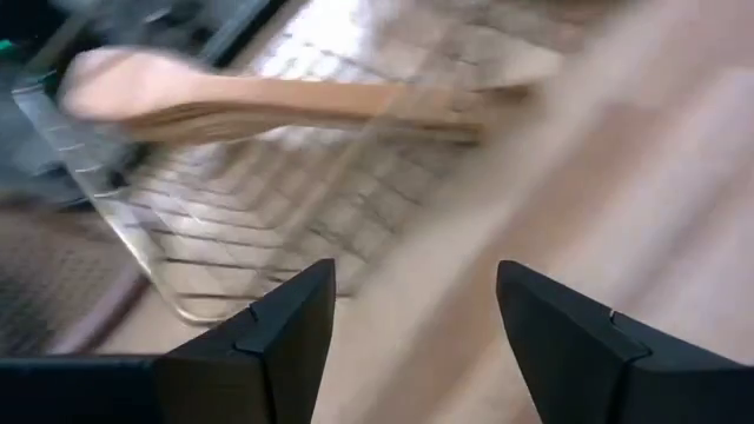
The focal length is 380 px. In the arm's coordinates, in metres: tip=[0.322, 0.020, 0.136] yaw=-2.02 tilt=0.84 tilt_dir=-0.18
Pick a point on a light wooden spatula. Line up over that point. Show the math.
Light wooden spatula: pixel (137, 87)
Going straight down, the gripper lands at: (463, 344)
Offset right in the image ~ -0.218 m
Offset up in the image ~ 0.180 m
Image right, in the arm's axes = (cos(yaw), sin(yaw)) = (cos(-2.02), sin(-2.02)) = (-0.434, -0.901)
Image up, in the arm's axes = (-sin(yaw), cos(yaw)) = (0.901, -0.434)
Move = offset right * image right + offset up * image up = -0.218 * (-0.434, -0.901) + 0.180 * (0.901, -0.434) = (0.257, 0.118) m
Target = tip + move = (0.322, 0.020) + (0.257, 0.118) = (0.579, 0.138) m
Length of the move = sqrt(0.257**2 + 0.118**2) = 0.283 m
Lined up before the move (within 0.02 m)? 0.283 >= 0.02, so no
